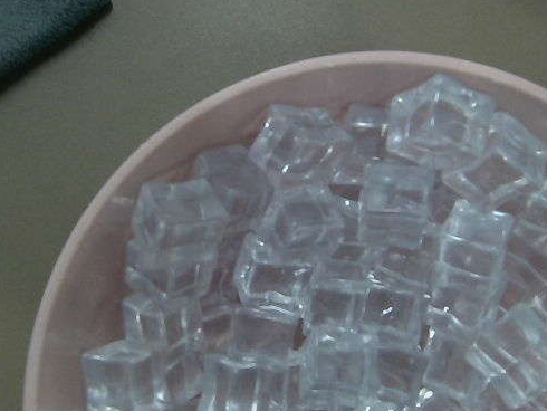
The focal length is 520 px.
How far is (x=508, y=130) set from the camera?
0.511 ft

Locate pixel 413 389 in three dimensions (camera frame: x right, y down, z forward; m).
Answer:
(0.051, 0.067, 0.191)

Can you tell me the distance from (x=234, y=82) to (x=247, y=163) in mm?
92

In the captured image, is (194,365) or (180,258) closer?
(180,258)

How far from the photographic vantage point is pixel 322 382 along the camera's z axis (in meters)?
0.190

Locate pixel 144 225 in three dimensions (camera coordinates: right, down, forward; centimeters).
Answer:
(-4.0, 0.6, 16.0)

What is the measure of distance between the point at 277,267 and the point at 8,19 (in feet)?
0.579

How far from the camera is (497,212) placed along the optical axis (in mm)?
169

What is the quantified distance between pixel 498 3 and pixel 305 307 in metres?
0.178

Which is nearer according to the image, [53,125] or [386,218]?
[386,218]

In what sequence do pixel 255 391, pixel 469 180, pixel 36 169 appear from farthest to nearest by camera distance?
pixel 36 169 > pixel 255 391 > pixel 469 180

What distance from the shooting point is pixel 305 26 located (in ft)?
0.825

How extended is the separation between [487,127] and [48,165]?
195 mm

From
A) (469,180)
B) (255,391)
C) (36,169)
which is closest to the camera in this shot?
(469,180)

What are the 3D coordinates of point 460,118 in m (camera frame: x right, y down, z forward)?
(0.056, -0.026, 0.156)

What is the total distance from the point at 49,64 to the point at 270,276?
15.8 cm

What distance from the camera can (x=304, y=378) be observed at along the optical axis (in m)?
0.190

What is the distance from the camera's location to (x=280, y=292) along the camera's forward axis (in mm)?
188

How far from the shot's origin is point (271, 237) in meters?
0.180

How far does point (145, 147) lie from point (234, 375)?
0.302ft

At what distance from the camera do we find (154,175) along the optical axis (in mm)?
158

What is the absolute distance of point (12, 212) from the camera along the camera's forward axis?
0.245 m
